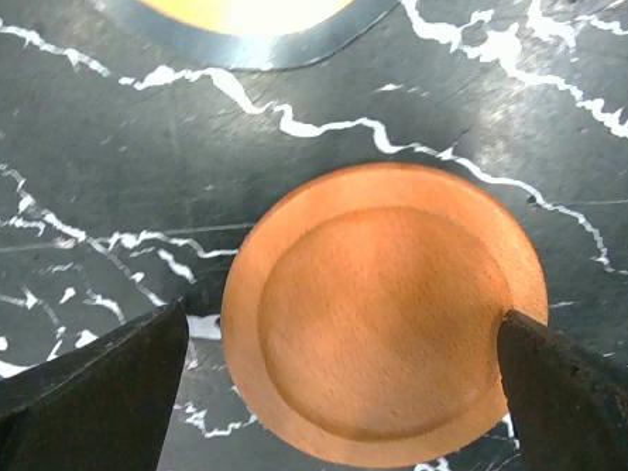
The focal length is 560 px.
[INFO] closest to lens, point (532, 401) or point (304, 127): point (532, 401)
[INFO] point (563, 278) ↔ point (532, 401) distance: 2 inches
[INFO] nearer item, point (285, 433) vs point (123, 453): point (123, 453)
[INFO] the wooden coaster at (384, 312) depth value: 6 inches
[INFO] the wooden coaster at (384, 312) → point (304, 127) length: 2 inches
[INFO] point (563, 278) distance from viewpoint: 6 inches
[INFO] point (439, 353) distance to camera: 6 inches
